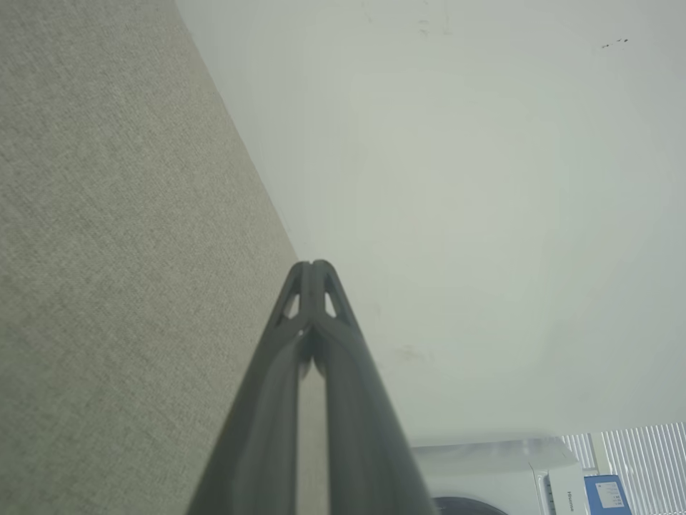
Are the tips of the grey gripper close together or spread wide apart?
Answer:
Close together
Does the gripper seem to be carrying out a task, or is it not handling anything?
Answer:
Not handling anything
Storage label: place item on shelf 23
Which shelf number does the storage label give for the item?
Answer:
The label says the item goes on shelf 23.
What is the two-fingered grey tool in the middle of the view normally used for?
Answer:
It is used for gripping and picking up objects.
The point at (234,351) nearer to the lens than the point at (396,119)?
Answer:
yes
